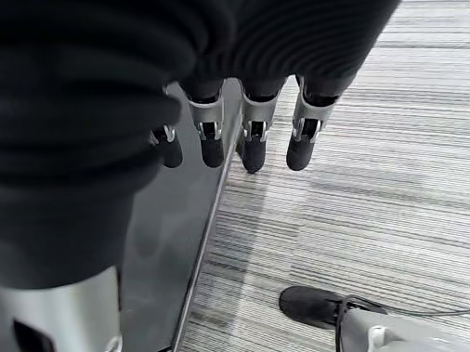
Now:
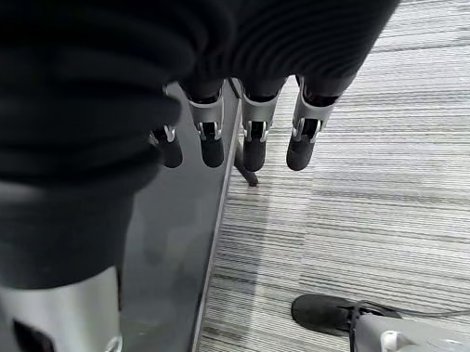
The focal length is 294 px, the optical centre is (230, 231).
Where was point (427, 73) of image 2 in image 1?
[437, 73]
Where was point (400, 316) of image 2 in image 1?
[387, 312]
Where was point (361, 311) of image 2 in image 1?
[349, 305]
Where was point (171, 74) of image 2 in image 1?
on the gripper
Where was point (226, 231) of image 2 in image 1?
[220, 217]
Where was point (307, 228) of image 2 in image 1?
[303, 220]
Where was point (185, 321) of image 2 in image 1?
[173, 304]
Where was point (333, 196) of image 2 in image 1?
[332, 190]
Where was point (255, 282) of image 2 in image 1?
[246, 271]
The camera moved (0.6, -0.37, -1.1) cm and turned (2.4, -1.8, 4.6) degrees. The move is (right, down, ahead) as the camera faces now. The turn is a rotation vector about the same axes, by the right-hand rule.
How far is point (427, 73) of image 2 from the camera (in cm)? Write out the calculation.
Same point in image 1: (437, 73)
Lens distortion: small
With the camera's turn undone = (437, 73) rotated by (-2.4, 1.8, -4.6) degrees = (433, 69)
Shift in x = 433 - 427 = 6 px, too small to triangulate
Depth ~ 59.4 cm
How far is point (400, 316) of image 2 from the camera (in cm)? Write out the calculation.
Same point in image 1: (387, 312)
Lens distortion: small
With the camera's turn undone = (387, 312) rotated by (-2.4, 1.8, -4.6) degrees = (408, 313)
Shift in x = 408 - 400 = 8 px, too small to triangulate
Depth ~ 51.0 cm
